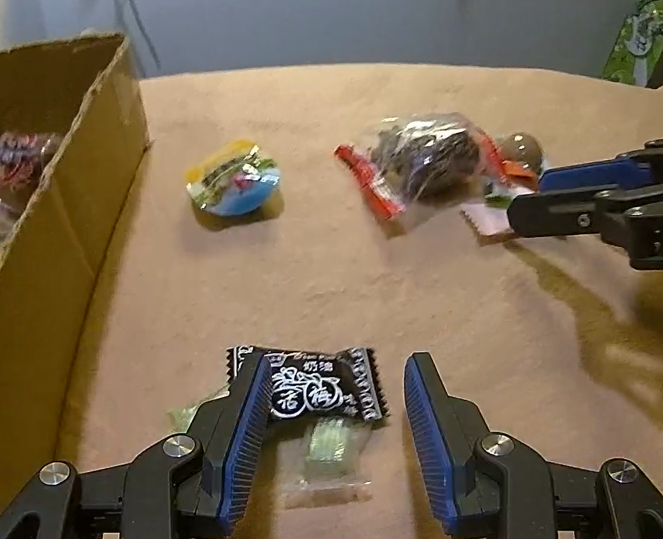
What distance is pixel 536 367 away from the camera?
5.97 inches

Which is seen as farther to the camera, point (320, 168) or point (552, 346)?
point (320, 168)

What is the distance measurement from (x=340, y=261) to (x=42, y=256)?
0.113 m

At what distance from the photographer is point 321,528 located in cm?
11.3

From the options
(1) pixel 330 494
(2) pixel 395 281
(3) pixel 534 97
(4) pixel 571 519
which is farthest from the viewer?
(3) pixel 534 97

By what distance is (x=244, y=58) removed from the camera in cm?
61.3

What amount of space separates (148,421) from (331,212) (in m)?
0.117

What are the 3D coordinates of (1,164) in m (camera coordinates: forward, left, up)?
(0.142, 0.147, 0.045)

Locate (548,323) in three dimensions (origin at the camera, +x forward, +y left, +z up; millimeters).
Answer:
(164, -93, -24)

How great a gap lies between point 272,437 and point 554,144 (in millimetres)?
242

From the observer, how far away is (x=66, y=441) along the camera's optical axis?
11.8 cm

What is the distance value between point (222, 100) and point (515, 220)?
178mm

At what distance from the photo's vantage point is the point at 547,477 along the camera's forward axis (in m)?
0.066

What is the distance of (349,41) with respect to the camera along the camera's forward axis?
62.6 cm

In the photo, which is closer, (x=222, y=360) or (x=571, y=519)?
(x=571, y=519)

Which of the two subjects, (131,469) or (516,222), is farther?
(516,222)

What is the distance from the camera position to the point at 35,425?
9.9cm

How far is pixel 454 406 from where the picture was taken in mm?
93

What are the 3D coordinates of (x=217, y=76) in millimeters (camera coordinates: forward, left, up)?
(252, 76, 126)

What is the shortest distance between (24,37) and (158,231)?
1.713 ft

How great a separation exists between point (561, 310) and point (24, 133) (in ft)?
0.996

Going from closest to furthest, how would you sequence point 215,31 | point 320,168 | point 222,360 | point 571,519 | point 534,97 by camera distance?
point 571,519 < point 222,360 < point 320,168 < point 534,97 < point 215,31

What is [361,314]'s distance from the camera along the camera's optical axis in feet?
0.527
